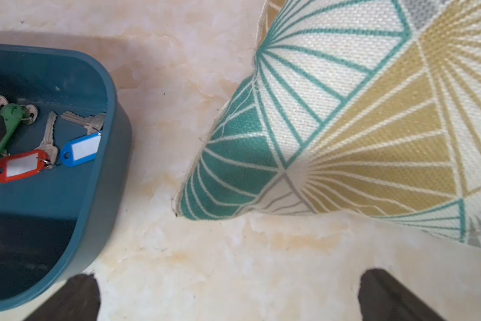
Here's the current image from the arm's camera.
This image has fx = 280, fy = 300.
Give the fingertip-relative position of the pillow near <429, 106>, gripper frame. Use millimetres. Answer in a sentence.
You'd move 84 mm right, 45 mm up and 48 mm forward.

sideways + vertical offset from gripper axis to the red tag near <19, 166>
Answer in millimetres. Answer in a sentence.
The in-plane displacement from the gripper axis to the red tag near <19, 166> amounts to 185 mm left and 48 mm down.

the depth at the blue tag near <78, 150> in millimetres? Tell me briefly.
253 mm from the camera.

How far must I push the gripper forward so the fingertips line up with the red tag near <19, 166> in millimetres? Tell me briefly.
148 mm or so.

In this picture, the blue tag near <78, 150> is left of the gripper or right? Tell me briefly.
Left, I think.

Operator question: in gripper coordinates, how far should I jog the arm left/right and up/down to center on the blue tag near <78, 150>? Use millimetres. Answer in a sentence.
To line the gripper up with the blue tag near <78, 150> in its own frame, it should move 133 mm left and 38 mm down.

